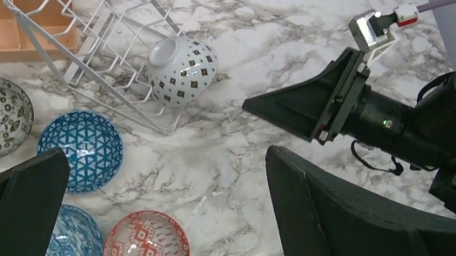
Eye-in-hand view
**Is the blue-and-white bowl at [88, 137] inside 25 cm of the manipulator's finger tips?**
No

